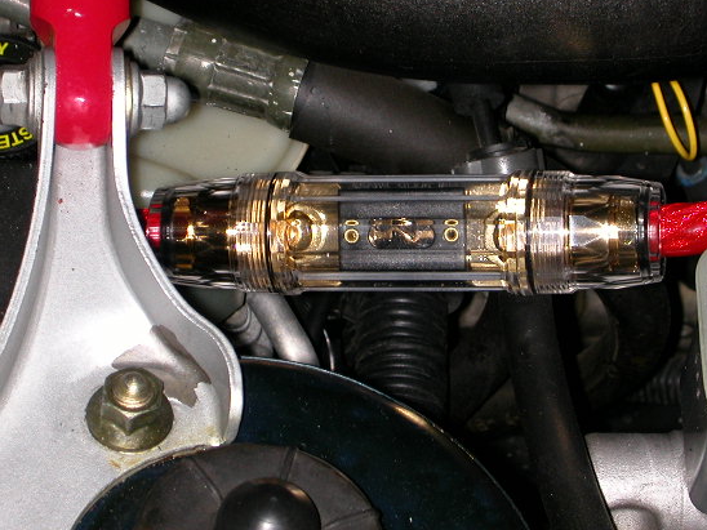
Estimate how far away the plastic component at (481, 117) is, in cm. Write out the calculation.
Opposite edges: (479, 84), (479, 148)
Physical size ≈ 2.1 cm
Size in the image = 148 − 84 = 64 px
Focal length ≈ 2650 px
Depth = focal length × physical size ÷ size in the image = 2650 × 2.1 ÷ 64 = 87.0 cm
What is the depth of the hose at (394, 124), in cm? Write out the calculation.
Opposite edges: (298, 90), (469, 156)
Physical size ≈ 5.9 cm
Size in the image = √((469 − 298)² + (156 − 90)²) = 183 px
Depth = focal length × physical size ÷ size in the image = 2650 × 5.9 ÷ 183 = 85.4 cm
